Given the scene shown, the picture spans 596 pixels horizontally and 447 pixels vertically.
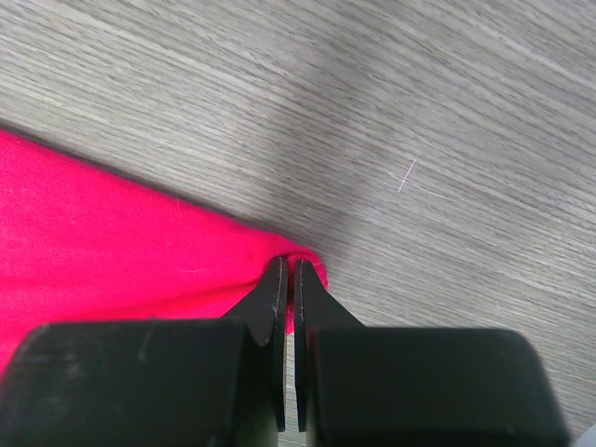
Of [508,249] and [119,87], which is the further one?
[508,249]

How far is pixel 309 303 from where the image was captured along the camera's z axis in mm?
94

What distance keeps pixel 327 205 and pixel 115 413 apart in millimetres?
123

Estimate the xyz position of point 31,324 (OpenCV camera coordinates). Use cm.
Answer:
(-11.4, 4.3, 15.4)

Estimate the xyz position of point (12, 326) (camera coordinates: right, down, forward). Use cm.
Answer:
(-12.2, 4.4, 15.3)

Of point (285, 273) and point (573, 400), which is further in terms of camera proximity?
point (573, 400)

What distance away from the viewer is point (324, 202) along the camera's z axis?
148 mm

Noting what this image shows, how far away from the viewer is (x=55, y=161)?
0.130 meters

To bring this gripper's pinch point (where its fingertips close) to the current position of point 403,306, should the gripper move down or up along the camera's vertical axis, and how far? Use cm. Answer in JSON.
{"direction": "down", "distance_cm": 2.1}

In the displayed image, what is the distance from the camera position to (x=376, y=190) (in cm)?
14.7

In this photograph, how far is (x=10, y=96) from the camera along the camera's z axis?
0.126 metres

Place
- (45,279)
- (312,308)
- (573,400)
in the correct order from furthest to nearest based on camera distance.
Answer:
1. (573,400)
2. (45,279)
3. (312,308)

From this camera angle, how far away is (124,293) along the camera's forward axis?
15.2 cm

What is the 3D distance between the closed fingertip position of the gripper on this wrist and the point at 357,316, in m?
0.045

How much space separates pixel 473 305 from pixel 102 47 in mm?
186

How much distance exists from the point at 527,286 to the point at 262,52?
0.510 feet

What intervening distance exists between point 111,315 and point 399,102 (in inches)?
5.76

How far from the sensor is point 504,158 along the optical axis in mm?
145

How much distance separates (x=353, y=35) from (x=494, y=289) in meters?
0.128

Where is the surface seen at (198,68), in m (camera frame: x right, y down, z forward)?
(-0.035, -0.054, 0.126)

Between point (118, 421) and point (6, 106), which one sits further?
point (6, 106)

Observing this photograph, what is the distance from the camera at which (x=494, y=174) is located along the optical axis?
0.483 feet

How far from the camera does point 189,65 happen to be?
0.411ft

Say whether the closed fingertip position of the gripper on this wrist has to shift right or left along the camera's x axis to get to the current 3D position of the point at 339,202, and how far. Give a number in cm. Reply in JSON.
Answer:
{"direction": "right", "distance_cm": 1.9}

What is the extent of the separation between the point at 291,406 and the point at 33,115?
132 millimetres

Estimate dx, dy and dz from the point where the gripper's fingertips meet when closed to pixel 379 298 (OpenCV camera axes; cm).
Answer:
(4.0, 1.7, 1.8)

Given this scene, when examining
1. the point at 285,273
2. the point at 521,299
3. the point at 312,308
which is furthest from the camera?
the point at 521,299
